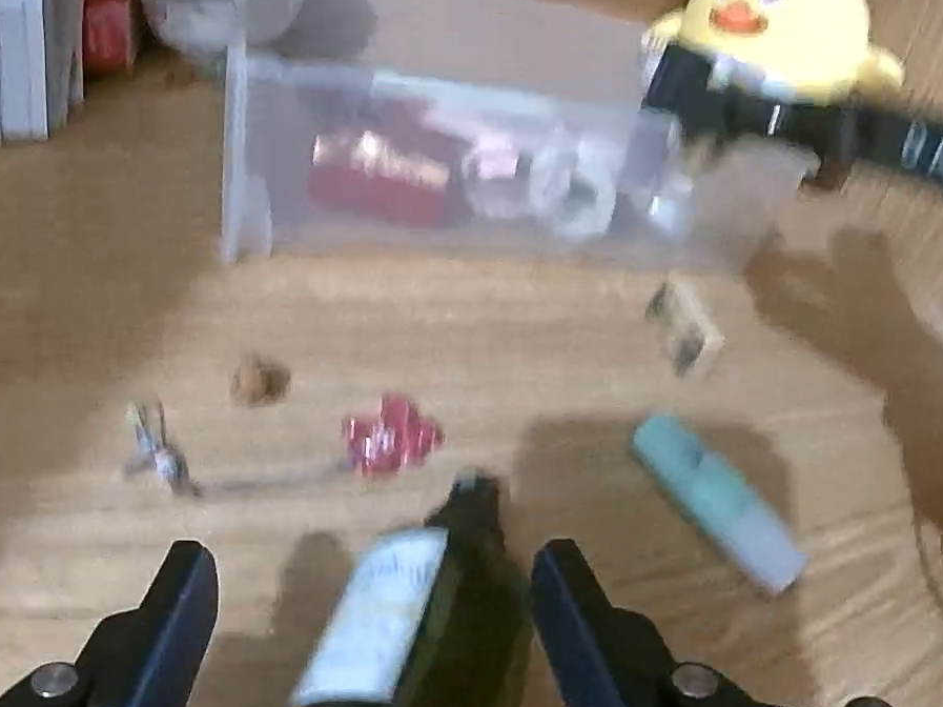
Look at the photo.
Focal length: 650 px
Q1. If this photo were printed as a transparency, would the mint-green tube appear on the right or left when viewed face-down?
A1. left

Q2. Answer true or false: the dark green bottle at (414, 689) is to the left of the mint-green tube.
A2. true

Q3. Does the dark green bottle at (414, 689) fail to be nearer the lens than the mint-green tube?
A3. no

Q4. Suppose the lens is sharp at the distance of the mint-green tube. Is the dark green bottle at (414, 689) blurry from being behind the focus or in front of the focus?
A4. in front of the focus

